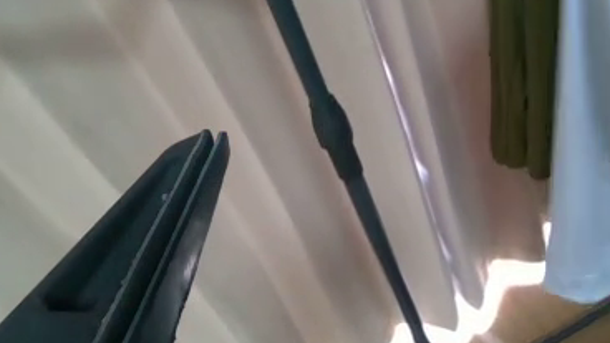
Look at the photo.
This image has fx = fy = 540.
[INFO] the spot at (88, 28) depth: 22.2 inches.
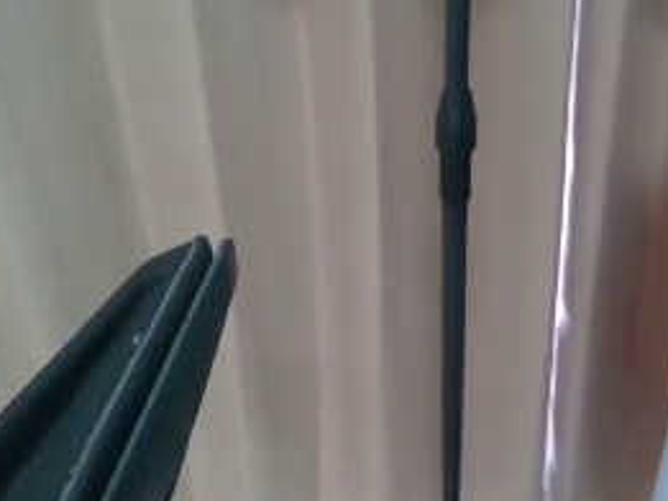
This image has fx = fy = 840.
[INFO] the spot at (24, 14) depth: 33.3 inches.
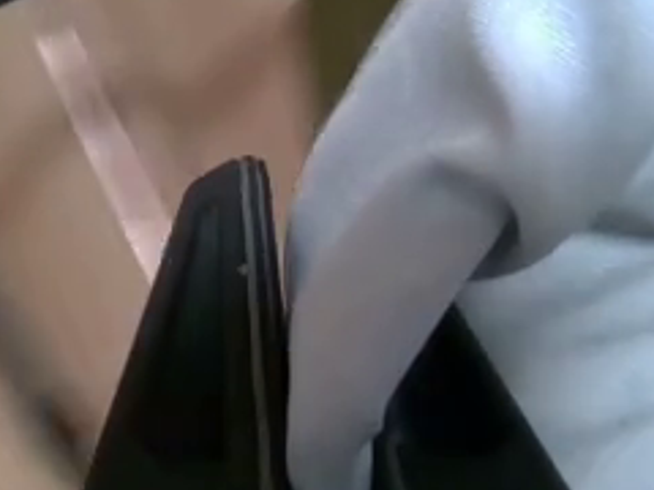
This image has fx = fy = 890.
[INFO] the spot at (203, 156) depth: 29.5 inches.
